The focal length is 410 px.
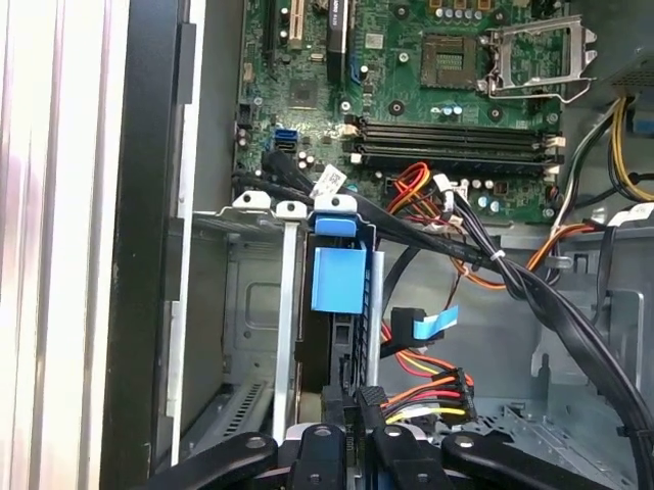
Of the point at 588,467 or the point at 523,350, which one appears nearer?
the point at 588,467

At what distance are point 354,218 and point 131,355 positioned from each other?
0.099m

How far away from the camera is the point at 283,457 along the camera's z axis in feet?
0.346

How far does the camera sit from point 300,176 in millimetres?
239

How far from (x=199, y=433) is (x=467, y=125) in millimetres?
273

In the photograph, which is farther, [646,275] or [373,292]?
[646,275]

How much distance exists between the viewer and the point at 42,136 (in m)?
0.325

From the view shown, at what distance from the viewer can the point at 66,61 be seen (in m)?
0.326

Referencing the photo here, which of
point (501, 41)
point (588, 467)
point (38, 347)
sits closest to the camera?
point (588, 467)

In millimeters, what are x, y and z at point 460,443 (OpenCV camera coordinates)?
(36, 51, 107)

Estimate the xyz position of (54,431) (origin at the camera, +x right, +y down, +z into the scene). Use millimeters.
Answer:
(-217, 146, 322)

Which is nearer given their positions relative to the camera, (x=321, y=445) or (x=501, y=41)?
(x=321, y=445)

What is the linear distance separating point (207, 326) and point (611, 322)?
24.7 centimetres

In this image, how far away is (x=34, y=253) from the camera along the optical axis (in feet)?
1.065

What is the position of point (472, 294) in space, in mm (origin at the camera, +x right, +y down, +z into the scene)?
(117, 36, 319)

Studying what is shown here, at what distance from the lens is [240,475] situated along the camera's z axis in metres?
0.096

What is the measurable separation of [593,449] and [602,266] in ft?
0.388

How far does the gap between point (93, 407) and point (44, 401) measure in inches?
1.59

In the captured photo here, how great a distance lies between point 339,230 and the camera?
0.160 meters

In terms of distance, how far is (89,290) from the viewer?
324 mm

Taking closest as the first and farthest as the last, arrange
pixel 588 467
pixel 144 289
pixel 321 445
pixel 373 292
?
pixel 321 445 → pixel 144 289 → pixel 373 292 → pixel 588 467

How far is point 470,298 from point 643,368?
123 mm

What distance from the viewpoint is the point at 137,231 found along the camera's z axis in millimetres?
148
